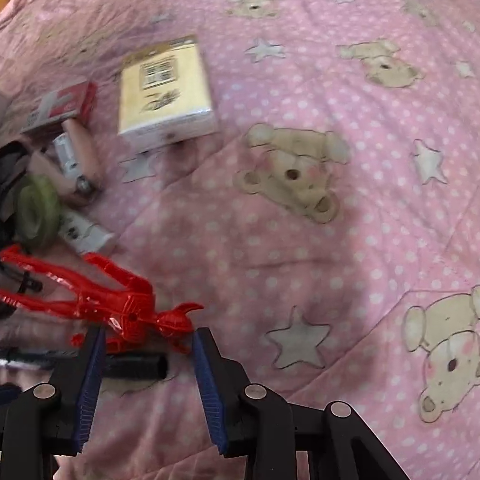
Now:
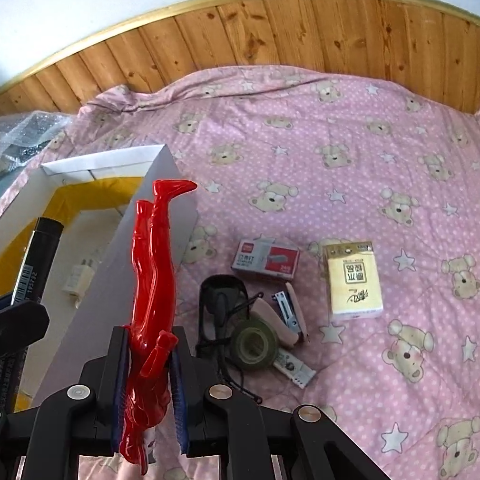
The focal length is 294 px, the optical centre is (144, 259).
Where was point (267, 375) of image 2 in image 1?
[57, 250]
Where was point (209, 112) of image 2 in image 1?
[43, 5]
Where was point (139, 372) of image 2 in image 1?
moved
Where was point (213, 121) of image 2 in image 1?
[44, 10]
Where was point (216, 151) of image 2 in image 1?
[42, 36]
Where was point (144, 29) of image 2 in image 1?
out of view
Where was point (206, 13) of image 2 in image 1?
out of view
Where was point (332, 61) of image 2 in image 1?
out of view
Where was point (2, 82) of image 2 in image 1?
out of view
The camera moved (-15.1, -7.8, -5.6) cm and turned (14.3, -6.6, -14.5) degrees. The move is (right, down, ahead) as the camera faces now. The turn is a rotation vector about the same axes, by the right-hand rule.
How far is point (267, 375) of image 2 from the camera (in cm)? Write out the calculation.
Same point in image 1: (57, 250)
Lens distortion: too large to triangulate
Depth by eye: about 23.9 cm
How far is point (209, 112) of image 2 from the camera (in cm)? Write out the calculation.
Same point in image 1: (43, 5)
Lens distortion: too large to triangulate
Depth by eye: about 51.1 cm
